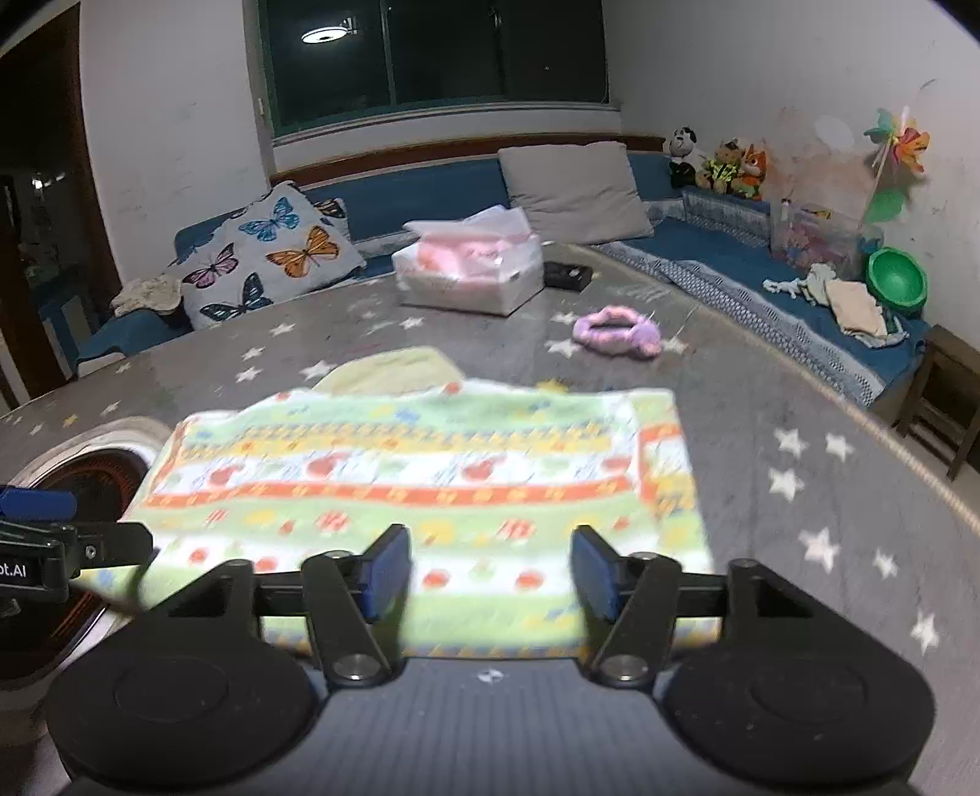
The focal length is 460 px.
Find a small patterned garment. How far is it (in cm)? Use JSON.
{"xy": [491, 474], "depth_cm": 20.9}
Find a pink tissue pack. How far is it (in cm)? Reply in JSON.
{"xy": [478, 264], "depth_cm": 37.7}
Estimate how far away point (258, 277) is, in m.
1.27
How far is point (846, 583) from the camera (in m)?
0.15
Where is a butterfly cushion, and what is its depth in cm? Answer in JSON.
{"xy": [287, 247], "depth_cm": 132.1}
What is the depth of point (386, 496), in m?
0.20
